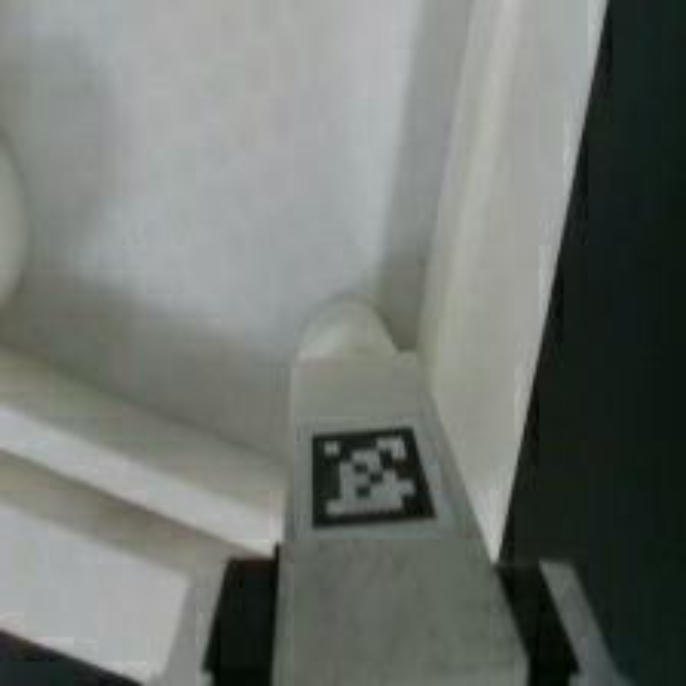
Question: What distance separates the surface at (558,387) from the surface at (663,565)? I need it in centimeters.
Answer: 5.6 cm.

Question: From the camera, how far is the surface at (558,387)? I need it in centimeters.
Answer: 16.3 cm.

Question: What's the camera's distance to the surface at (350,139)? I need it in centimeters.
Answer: 15.0 cm.

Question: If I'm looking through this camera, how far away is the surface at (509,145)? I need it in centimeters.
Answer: 12.8 cm.

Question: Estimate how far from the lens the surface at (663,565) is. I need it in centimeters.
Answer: 17.2 cm.

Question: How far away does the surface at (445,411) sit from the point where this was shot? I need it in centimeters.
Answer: 13.5 cm.

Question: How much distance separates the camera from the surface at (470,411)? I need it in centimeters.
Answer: 13.5 cm.

